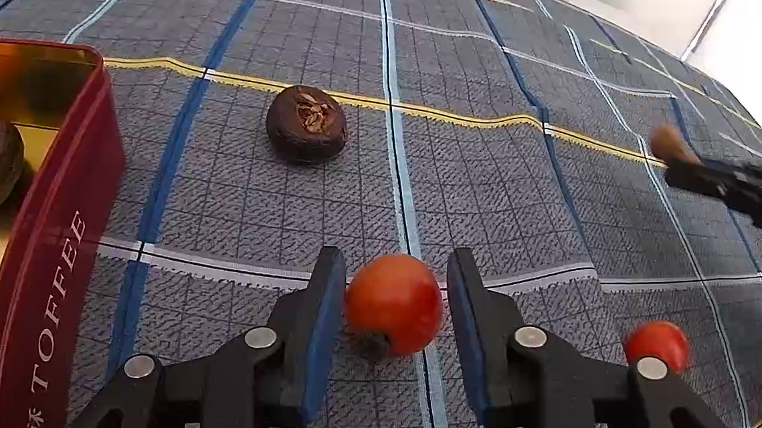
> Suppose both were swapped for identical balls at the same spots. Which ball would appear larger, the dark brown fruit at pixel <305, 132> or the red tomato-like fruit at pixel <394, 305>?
the red tomato-like fruit
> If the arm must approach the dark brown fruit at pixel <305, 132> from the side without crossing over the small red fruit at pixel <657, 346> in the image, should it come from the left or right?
left
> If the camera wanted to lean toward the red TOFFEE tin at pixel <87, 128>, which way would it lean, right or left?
left
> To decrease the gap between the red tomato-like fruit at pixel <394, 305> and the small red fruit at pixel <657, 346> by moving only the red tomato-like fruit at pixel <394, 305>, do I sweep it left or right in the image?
right
